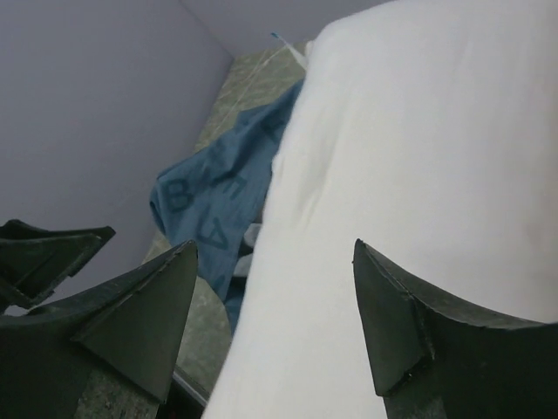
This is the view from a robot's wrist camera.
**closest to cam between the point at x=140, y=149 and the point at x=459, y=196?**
the point at x=459, y=196

